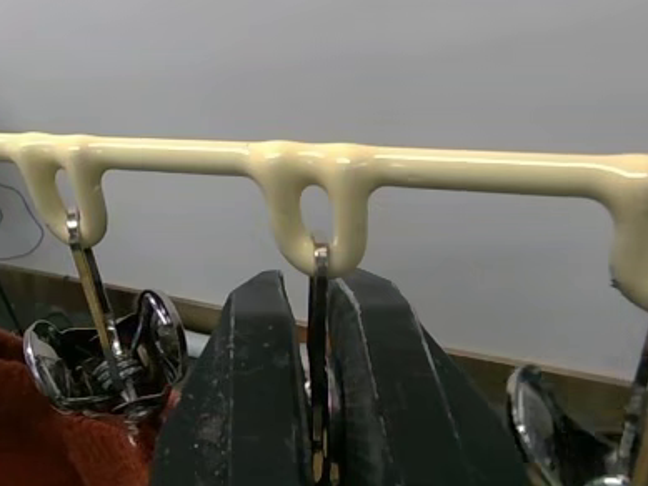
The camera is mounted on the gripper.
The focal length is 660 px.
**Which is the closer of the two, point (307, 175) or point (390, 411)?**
Point (390, 411).

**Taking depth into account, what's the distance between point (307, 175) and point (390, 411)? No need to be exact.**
4 cm.

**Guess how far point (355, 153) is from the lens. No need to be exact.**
9 cm.

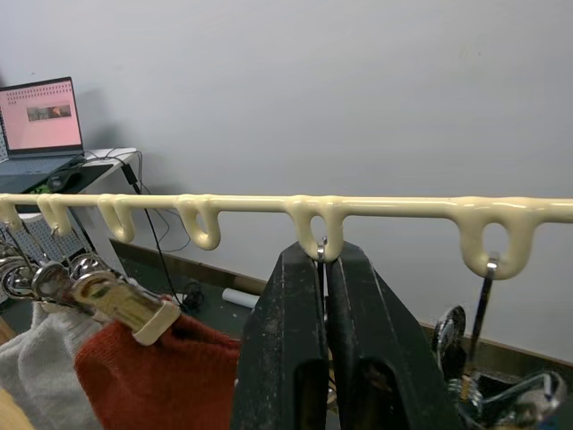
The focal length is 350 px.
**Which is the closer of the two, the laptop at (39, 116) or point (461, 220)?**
Point (461, 220).

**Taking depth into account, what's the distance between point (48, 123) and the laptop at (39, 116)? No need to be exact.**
3 cm.

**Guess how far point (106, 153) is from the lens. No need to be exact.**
101 cm.

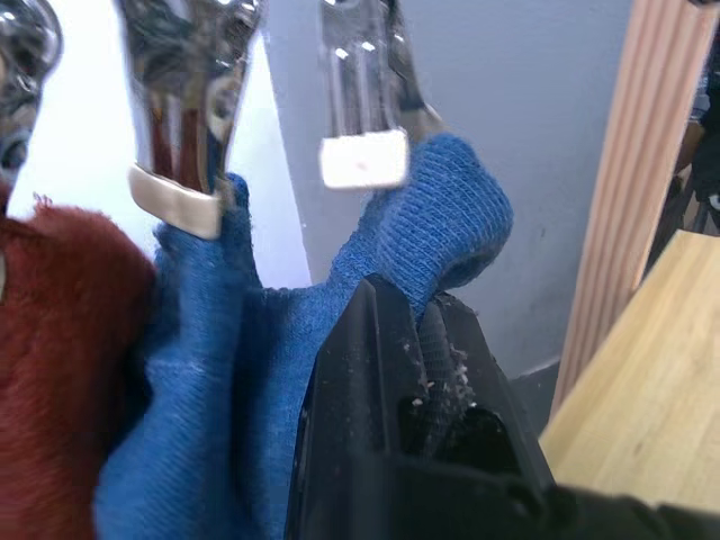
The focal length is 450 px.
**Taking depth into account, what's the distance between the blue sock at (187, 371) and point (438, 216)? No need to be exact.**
6 cm.

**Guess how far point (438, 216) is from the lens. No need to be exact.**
9 cm.

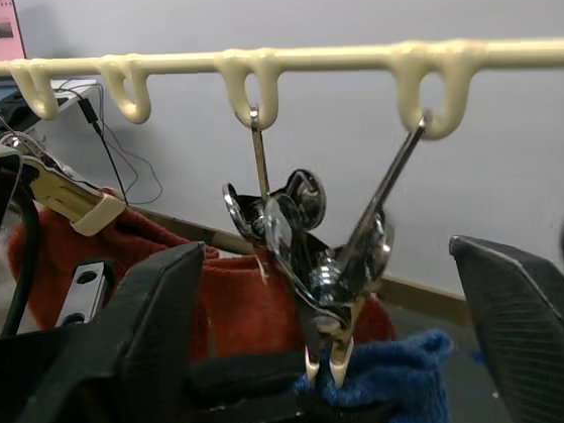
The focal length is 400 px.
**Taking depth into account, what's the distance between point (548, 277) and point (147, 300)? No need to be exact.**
7 cm.

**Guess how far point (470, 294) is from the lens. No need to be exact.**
10 cm.

